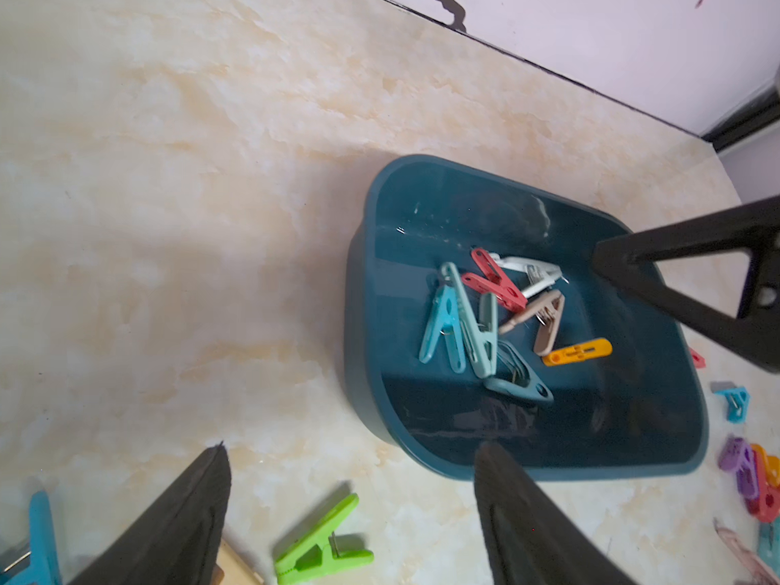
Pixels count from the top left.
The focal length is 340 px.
Q: If I widen the canvas only on the side opposite where the red clothespin at x=494, y=282 lies relative to the gripper, do I extend the left or right edge? Answer in JSON.
A: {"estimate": "left"}
Q: Relative to the dark teal storage box at x=624, y=424, is steering to the left a move toward or away from it? Answer in JSON.
A: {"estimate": "away from"}
